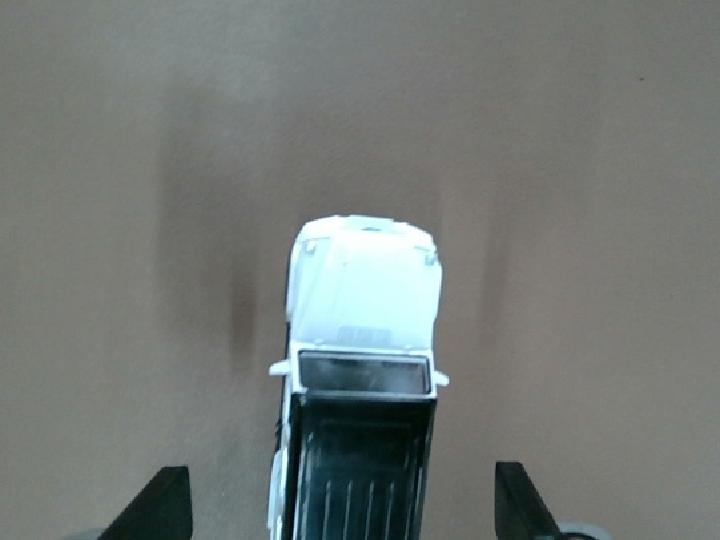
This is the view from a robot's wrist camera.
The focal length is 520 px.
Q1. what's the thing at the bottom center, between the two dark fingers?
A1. It's a white toy jeep with a black top.

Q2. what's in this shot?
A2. A white toy vehicle with a black roof sits on a plain brown surface, with two dark gripper fingers at the bottom edge.

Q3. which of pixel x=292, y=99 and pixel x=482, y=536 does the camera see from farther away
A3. pixel x=482, y=536

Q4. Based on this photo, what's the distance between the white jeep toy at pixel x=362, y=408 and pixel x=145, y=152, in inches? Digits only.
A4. 4.6

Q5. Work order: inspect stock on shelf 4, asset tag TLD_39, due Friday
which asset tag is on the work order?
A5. TLD_39

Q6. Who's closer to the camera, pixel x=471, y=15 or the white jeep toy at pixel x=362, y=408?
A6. white jeep toy at pixel x=362, y=408

